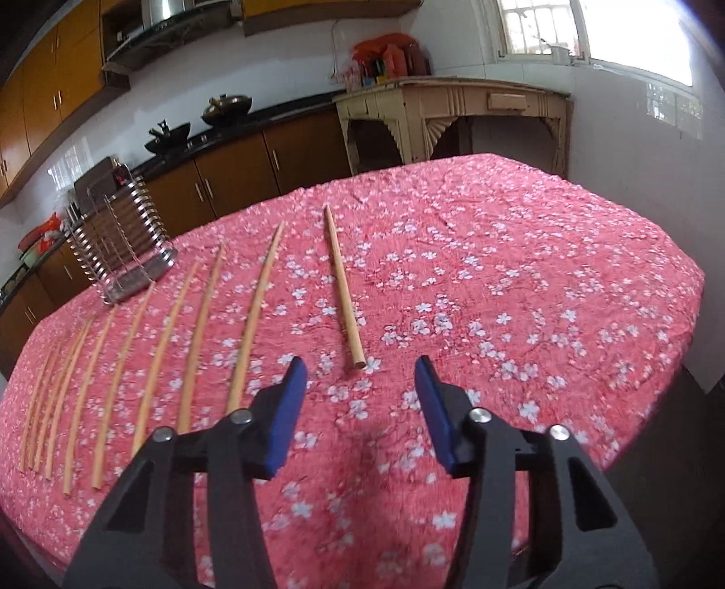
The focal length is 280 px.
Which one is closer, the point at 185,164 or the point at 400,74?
the point at 185,164

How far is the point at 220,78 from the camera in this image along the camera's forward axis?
1229mm

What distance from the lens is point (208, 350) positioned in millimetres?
184

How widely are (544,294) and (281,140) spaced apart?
139.1cm

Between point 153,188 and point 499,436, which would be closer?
point 499,436

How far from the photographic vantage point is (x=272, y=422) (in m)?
0.07

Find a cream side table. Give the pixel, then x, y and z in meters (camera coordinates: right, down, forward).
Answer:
(453, 117), at (0.262, -0.507, 0.644)

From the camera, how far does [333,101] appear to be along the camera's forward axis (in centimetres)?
113.6

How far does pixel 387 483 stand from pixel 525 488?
0.07 m

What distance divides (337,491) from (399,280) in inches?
5.97

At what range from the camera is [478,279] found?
7.70 inches

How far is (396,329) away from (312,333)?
0.183 ft

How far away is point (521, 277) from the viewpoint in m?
0.19

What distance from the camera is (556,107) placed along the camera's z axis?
2.214 ft

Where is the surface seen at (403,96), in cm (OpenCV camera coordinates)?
(10.8, -50.9, 57.4)

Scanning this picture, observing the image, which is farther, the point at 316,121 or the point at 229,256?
the point at 316,121

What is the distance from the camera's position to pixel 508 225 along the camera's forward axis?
252 mm

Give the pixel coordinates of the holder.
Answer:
[121,239]

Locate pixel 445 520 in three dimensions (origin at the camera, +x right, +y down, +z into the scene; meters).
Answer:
(0.036, 0.096, 0.086)
